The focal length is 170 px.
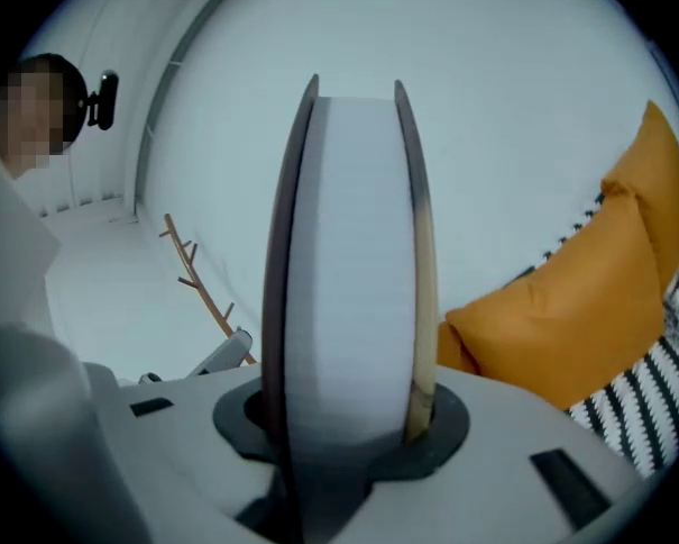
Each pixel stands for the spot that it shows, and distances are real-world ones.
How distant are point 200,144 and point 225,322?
2.638ft

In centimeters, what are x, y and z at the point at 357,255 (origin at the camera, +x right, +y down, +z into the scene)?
(0.7, -0.7, 6.7)

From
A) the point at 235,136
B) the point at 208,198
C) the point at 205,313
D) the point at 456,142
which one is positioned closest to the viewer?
the point at 456,142

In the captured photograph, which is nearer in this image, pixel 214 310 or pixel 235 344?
pixel 235 344

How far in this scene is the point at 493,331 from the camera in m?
0.250

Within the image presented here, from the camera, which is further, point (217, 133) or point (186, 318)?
point (186, 318)

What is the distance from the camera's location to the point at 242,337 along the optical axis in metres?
0.163

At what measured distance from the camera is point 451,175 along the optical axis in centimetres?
31.0

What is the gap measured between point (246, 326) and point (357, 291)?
36.93 inches

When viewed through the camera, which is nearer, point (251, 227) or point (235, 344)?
point (235, 344)

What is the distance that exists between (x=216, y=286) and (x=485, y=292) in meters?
1.127

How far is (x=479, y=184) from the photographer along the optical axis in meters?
0.292

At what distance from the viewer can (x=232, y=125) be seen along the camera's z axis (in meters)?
0.447

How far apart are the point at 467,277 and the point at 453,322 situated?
0.412 feet

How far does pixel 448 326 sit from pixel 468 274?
0.460 feet

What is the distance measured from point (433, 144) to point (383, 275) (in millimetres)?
421

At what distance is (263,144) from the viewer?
0.439 meters

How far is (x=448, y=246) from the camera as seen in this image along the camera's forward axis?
36.3 centimetres

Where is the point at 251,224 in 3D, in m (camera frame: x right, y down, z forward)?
(-0.317, -0.171, 0.560)

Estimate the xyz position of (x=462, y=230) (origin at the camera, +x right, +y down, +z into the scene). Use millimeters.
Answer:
(290, -94, 339)

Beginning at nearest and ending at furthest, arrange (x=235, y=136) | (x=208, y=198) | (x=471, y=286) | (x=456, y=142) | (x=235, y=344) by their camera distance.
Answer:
1. (x=235, y=344)
2. (x=456, y=142)
3. (x=471, y=286)
4. (x=235, y=136)
5. (x=208, y=198)

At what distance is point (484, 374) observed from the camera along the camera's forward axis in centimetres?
28.1

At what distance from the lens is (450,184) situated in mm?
317
